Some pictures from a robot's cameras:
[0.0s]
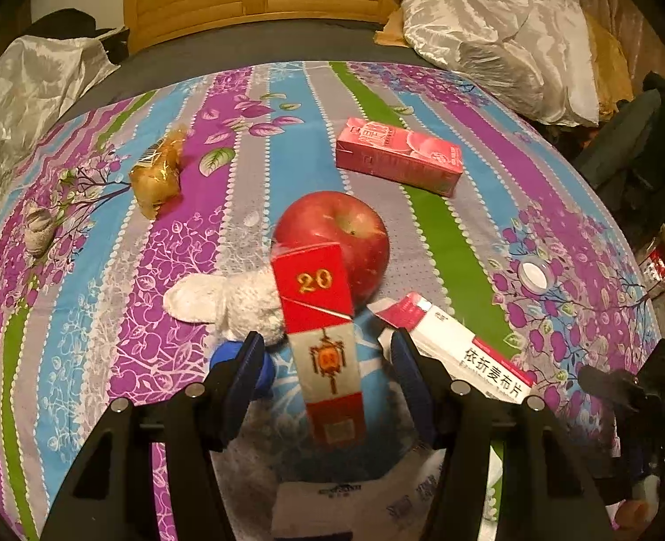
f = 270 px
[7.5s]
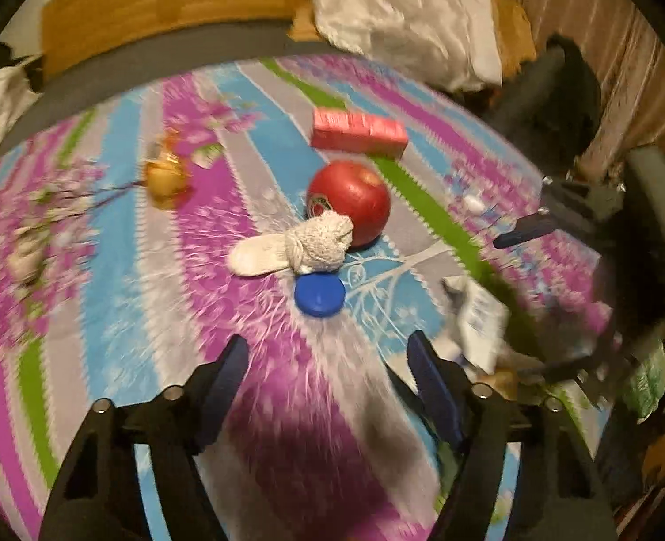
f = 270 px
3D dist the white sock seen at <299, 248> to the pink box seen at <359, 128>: 8.6 inches.
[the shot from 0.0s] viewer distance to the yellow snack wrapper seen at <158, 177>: 8.3 inches.
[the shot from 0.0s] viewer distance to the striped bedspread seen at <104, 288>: 6.8 inches.
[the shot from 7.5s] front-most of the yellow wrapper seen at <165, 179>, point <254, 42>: The yellow wrapper seen at <165, 179>.
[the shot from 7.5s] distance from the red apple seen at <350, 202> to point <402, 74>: 28.0 inches.
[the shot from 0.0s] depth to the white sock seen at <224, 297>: 5.9 inches.
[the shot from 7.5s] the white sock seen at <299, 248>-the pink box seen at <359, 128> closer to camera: The white sock.
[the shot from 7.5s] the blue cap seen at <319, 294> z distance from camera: 8.0 inches.
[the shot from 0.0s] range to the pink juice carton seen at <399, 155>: 9.6 inches.
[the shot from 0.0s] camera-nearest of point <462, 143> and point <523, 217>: Point <523, 217>.
